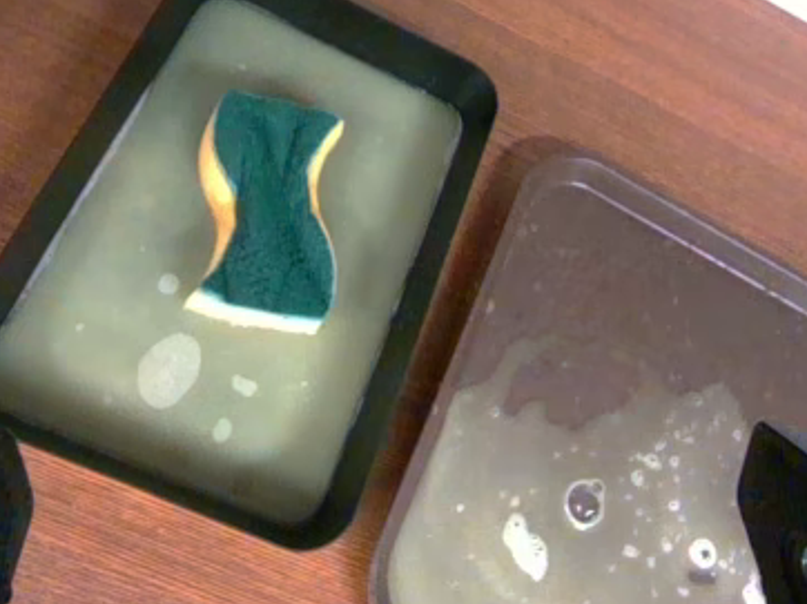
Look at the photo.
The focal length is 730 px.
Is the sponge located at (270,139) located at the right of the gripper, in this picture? No
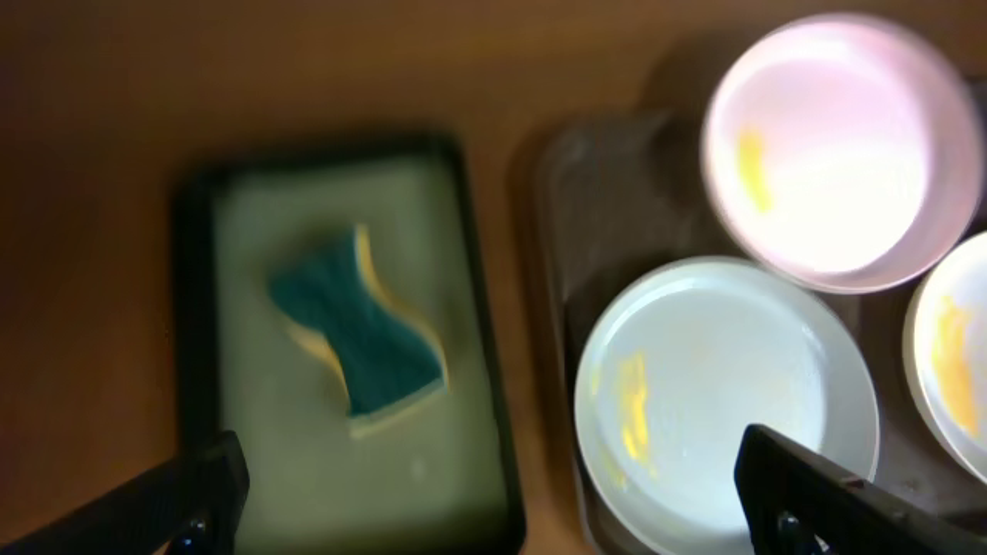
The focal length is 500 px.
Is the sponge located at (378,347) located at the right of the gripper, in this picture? No
